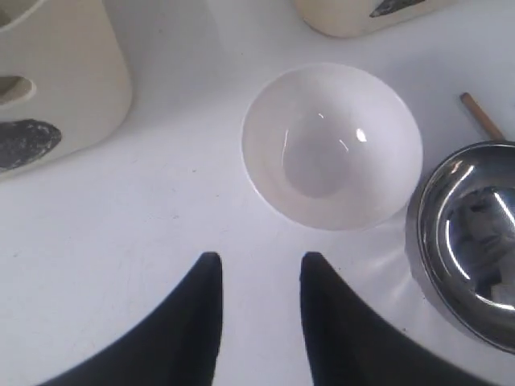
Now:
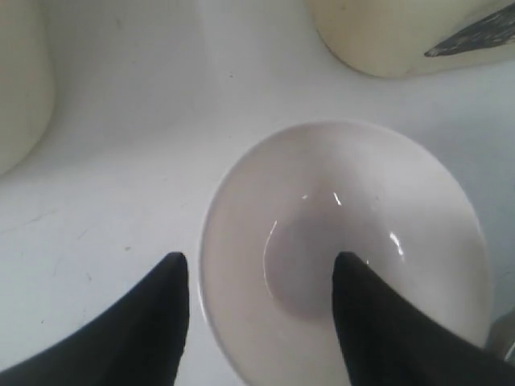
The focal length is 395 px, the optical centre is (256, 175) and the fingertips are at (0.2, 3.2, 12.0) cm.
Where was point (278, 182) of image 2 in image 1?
[282, 109]
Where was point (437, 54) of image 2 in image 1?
[379, 14]
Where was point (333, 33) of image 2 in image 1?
[306, 11]
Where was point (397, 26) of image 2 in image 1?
out of view
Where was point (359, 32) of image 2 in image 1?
[322, 7]
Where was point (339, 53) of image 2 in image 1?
[313, 24]
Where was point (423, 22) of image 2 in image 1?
out of view
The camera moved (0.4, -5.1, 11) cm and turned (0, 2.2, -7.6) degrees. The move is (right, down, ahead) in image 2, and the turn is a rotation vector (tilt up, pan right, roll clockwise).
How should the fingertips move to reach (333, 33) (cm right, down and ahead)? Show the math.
Match in image 1: (306, 11)
Lens distortion: small
Without the rotation = (306, 11) rotated by (0, -2.2, 7.6) degrees = (312, 19)
Disparity in x = 312 − 333 = -21 px
Pixels from centre = 312 − 256 = 56 px
Depth = (focal length × move right − pixels from centre × move ahead) ÷ disparity = (395 × 0.4 − 56 × 11) ÷ (-21) = (158 − 616) ÷ (-21) = -458 ÷ (-21) = 21.8 cm
Right of the camera = (x − centre x) × depth ÷ focal length = (333 − 256) × 21.8 ÷ 395 = 4.2 cm
Down from the camera = (y − centre y) × depth ÷ focal length = (33 − 175) × 21.8 ÷ 395 = -7.8 cm
From the fingertips = (right, down, depth) − fingertips = (4.2, -7.8, 21.8) − (0.2, 3.2, 12.0) = (4.0, -11.0, 9.8) cm
Would the fingertips close on that exact spot? no
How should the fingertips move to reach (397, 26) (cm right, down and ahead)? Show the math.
Match in image 1: out of view, so can't triangulate
Depth by eye ≈ 18.2 cm
Right of the camera = (x − centre x) × depth ÷ focal length = (397 − 256) × 18.2 ÷ 395 = 6.5 cm
Down from the camera = (y − centre y) × depth ÷ focal length = (26 − 175) × 18.2 ÷ 395 = -6.9 cm
From the fingertips = (right, down, depth) − fingertips = (6.5, -6.9, 18.2) − (0.2, 3.2, 12.0) = (6.3, -10.1, 6.2) cm
Would the fingertips close on that exact spot? no
